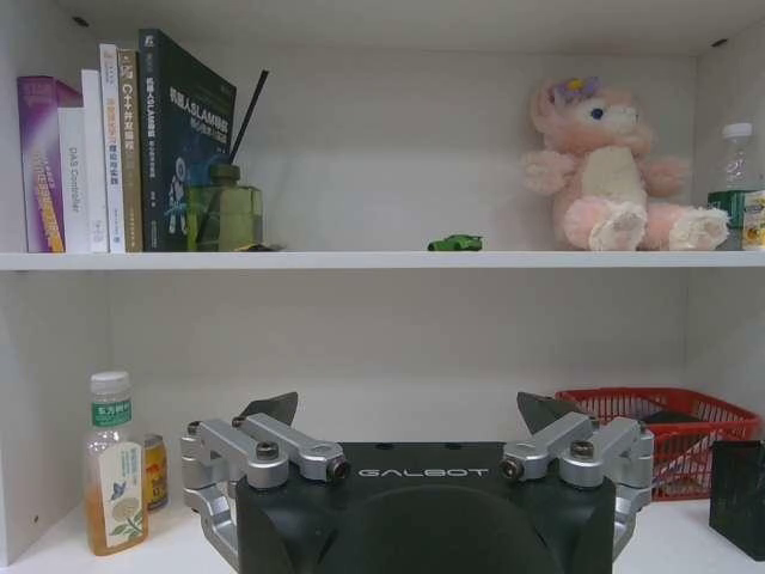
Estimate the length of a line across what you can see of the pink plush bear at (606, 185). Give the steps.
True span ≈ 19.3 cm
Edges: (554, 230), (650, 149)
Span in pixels = √((650 − 554)² + (230 − 149)²) = 126 px
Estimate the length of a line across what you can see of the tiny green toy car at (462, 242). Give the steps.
True span ≈ 6.9 cm
Edges: (432, 242), (481, 242)
Span in pixels = 481 − 432 = 49 px
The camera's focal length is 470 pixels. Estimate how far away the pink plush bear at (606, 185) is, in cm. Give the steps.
Depth = focal length × true span ÷ span in pixels = 470 × 19.3 ÷ 126 = 72.0 cm
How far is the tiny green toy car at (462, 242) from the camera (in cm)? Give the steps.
Depth = focal length × true span ÷ span in pixels = 470 × 6.9 ÷ 49 = 66.2 cm
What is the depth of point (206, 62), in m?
0.72
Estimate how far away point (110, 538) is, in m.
0.54
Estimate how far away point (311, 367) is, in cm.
77.4
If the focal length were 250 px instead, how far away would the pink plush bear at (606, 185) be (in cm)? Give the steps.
Depth = focal length × true span ÷ span in pixels = 250 × 19.3 ÷ 126 = 38.3 cm
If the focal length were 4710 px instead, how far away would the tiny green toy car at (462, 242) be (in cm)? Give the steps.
Depth = focal length × true span ÷ span in pixels = 4710 × 6.9 ÷ 49 = 663.2 cm
